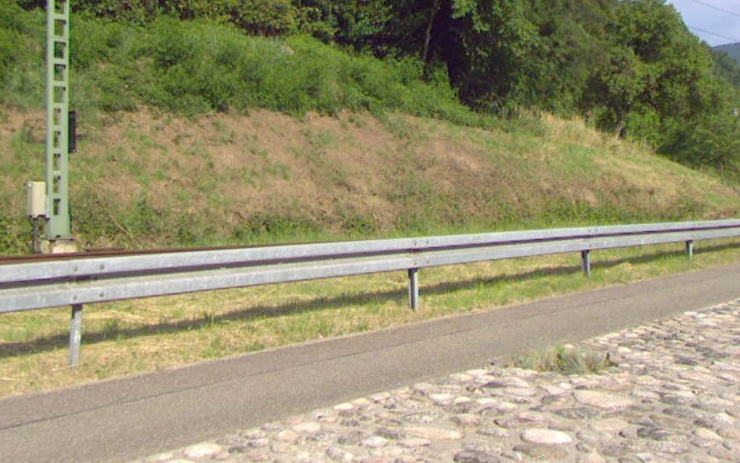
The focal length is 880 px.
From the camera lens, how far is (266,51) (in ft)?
87.0

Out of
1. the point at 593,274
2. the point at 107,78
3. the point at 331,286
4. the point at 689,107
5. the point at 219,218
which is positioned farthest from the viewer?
the point at 689,107

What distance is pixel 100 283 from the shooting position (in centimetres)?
627

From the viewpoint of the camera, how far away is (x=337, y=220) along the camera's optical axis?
23727 mm

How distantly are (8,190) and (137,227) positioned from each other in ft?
9.18

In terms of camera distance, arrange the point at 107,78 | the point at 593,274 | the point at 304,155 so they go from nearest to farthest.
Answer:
the point at 593,274 < the point at 107,78 < the point at 304,155

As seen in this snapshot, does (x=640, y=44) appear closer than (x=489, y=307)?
No

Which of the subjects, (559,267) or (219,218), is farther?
(219,218)

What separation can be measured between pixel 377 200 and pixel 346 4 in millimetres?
11521

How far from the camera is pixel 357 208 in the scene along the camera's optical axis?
24.5 m

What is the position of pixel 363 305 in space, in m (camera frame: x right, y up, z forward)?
(-0.07, -0.72, 9.16)

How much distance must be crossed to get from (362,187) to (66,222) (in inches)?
374

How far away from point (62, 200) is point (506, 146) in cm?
2038

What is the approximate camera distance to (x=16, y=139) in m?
19.2

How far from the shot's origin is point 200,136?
76.8 ft

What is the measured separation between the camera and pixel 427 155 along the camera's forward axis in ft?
93.6

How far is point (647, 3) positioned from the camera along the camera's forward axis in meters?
47.3

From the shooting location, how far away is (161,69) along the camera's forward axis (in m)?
24.4

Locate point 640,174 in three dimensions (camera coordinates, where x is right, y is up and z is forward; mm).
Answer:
(11097, 2304, 37278)

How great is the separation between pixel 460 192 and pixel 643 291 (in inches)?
662

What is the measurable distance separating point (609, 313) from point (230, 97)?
690 inches

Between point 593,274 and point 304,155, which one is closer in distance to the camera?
point 593,274

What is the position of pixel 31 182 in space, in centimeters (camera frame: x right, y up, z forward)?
(-723, 100, 1828)
